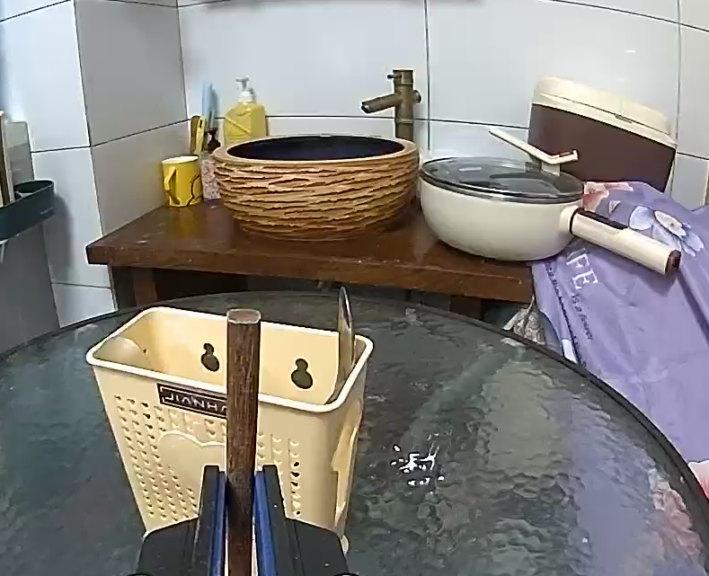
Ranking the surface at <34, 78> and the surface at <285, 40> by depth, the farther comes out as the surface at <285, 40>.
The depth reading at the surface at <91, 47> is 905 mm.
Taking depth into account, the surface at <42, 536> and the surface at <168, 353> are 174 mm apart.
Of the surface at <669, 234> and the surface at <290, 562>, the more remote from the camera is the surface at <669, 234>.
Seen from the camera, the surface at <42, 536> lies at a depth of 324 mm.
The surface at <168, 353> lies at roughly 330 mm from the camera.
